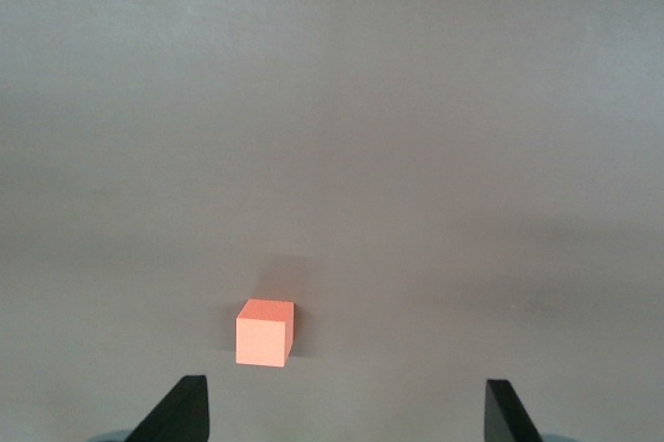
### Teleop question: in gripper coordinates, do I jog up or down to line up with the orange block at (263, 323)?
Down

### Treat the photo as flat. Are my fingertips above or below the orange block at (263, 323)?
Below

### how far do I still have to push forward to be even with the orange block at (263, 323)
Roughly 398 millimetres

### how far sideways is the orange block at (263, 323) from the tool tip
Left 129 millimetres

